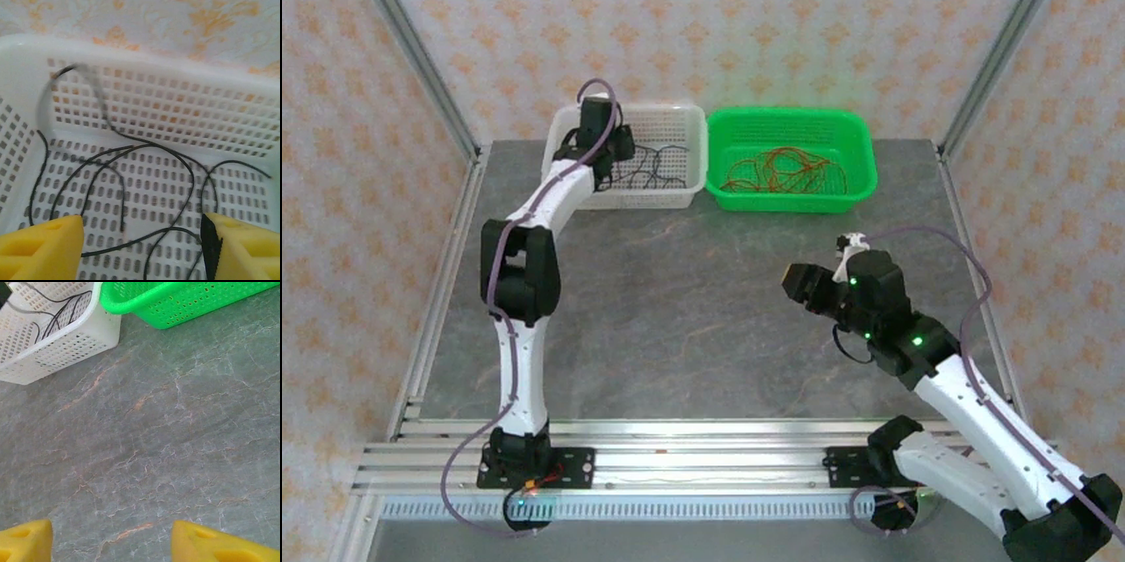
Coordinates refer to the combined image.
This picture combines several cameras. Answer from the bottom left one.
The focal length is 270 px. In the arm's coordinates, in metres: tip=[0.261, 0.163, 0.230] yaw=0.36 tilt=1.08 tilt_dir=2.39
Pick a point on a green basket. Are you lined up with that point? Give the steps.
Green basket: pixel (199, 287)
Going straight down, the gripper lands at: (264, 553)
Gap right in the image ≈ 0.010 m (as if seen from straight overhead; perspective puts the point's pixel left of the landing spot)
Gap up in the image ≈ 0.276 m
Image right, in the arm's axes = (cos(yaw), sin(yaw)) = (cos(0.36), sin(0.36)) = (0.936, 0.352)
Image up, in the arm's axes = (-sin(yaw), cos(yaw)) = (-0.352, 0.936)
Move = gap right · image right + gap up · image up = 0.010 · (0.936, 0.352) + 0.276 · (-0.352, 0.936) = (-0.088, 0.262) m
Goal = tip + move = (0.261, 0.163) + (-0.088, 0.262) = (0.173, 0.425) m
Length of the move = √((-0.088)² + 0.262²) = 0.276 m
Lined up (within 0.02 m)? 0.276 ≥ 0.02, so no
